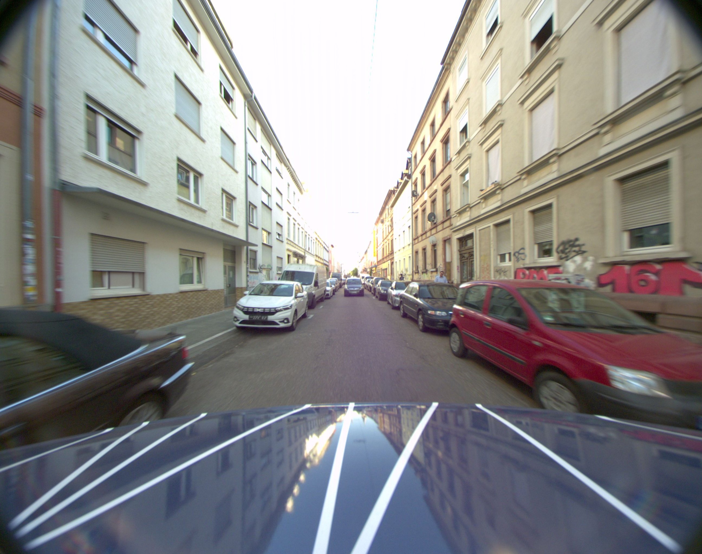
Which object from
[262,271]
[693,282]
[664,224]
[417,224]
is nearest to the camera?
[693,282]

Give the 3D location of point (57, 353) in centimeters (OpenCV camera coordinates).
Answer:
(-206, 52, 172)

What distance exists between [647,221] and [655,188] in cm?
66

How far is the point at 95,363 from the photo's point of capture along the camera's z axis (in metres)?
1.96

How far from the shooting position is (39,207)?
4485 mm

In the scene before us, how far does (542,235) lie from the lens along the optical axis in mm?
8182

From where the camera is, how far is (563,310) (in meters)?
3.20

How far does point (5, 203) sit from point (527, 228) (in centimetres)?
1264

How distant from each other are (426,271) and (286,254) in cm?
1194

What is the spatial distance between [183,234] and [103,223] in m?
2.71

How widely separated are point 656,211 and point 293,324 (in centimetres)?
892

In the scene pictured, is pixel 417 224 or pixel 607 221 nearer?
pixel 607 221

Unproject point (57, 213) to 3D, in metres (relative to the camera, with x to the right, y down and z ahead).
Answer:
(-5.68, -1.28, 4.74)

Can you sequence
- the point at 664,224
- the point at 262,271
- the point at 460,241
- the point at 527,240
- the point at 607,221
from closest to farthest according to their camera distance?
the point at 664,224 → the point at 607,221 → the point at 527,240 → the point at 460,241 → the point at 262,271

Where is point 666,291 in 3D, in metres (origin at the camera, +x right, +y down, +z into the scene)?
(6.20, 0.24, 4.87)

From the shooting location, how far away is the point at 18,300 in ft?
13.5

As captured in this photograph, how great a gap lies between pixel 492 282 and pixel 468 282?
2711 millimetres

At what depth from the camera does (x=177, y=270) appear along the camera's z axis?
815cm

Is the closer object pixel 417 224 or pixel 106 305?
pixel 106 305

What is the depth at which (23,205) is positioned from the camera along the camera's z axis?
4.19 meters

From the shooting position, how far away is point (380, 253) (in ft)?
175

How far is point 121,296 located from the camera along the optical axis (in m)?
6.17

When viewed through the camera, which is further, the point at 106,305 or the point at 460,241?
the point at 460,241
